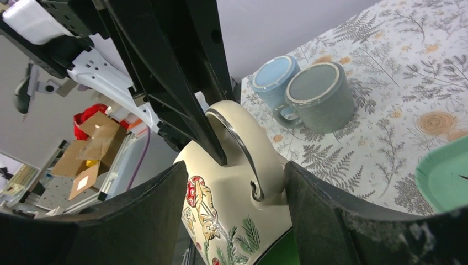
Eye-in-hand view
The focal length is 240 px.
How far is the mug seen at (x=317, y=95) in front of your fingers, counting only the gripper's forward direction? around 20.1 centimetres
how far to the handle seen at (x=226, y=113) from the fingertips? around 3.4 centimetres
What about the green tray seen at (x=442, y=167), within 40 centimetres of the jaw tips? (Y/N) Y
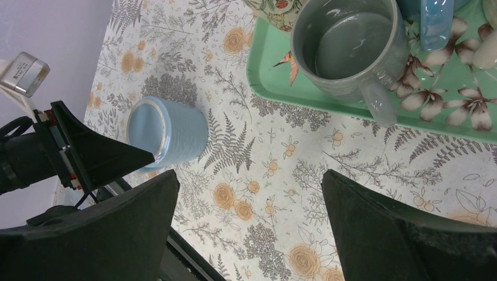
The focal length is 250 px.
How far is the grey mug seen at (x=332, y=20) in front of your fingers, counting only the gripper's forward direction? around 20.2 centimetres
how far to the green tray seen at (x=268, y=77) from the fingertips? around 22.8 centimetres
